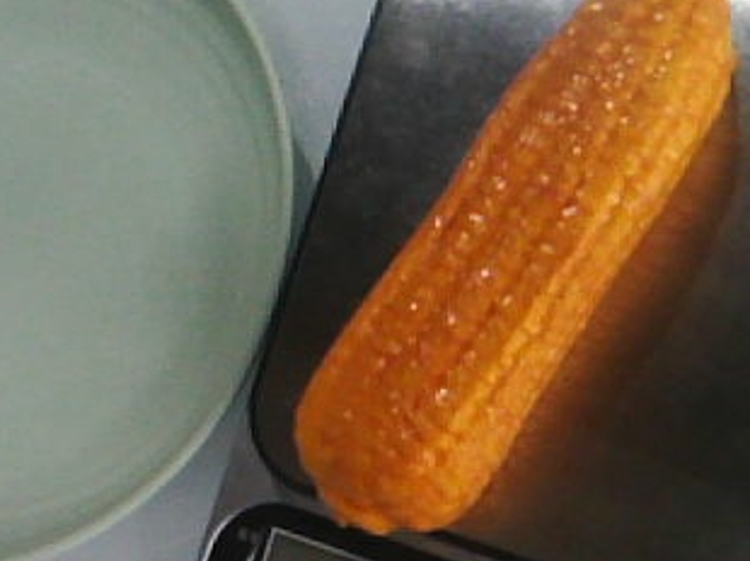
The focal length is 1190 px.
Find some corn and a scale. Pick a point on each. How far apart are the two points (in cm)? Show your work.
Corn: pixel (422, 392), depth ≈ 24.2 cm
Scale: pixel (676, 501), depth ≈ 26.0 cm
Difference across the image ≈ 6.2 cm
Depth difference = 26.0 − 24.2 = 1.8 cm
Straight-line distance = √(difference across the image² + depth difference²) = √(6.2² + 1.8²) = 6.5 cm
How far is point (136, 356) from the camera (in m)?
0.34
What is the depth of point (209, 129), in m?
0.34
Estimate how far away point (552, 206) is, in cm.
24.1
